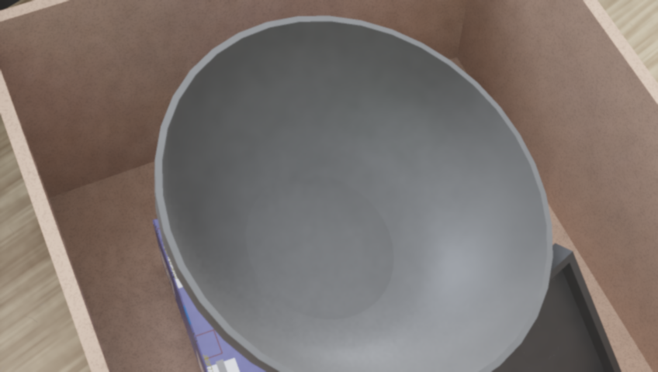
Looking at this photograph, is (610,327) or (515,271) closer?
(515,271)

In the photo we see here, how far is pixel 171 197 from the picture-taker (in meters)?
0.507

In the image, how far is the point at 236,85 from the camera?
54.3cm

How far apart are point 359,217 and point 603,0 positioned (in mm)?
335

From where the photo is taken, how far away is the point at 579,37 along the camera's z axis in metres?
0.606

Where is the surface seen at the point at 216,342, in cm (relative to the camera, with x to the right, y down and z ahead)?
(-6.0, 8.4, 60.9)

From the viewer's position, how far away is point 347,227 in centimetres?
56.5

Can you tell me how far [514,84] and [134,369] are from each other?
0.286 metres

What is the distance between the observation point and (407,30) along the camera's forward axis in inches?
28.72

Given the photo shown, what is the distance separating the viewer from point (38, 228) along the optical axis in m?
0.707

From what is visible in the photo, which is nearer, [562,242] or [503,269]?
[503,269]

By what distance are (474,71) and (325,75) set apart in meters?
0.216

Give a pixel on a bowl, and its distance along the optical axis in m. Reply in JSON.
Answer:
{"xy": [351, 203], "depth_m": 0.572}

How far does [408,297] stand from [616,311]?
181mm

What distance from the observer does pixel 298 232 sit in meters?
0.554

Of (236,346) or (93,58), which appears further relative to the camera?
(93,58)

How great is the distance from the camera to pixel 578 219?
0.685m

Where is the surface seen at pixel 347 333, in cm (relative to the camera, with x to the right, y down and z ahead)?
(0.9, 6.9, 53.8)
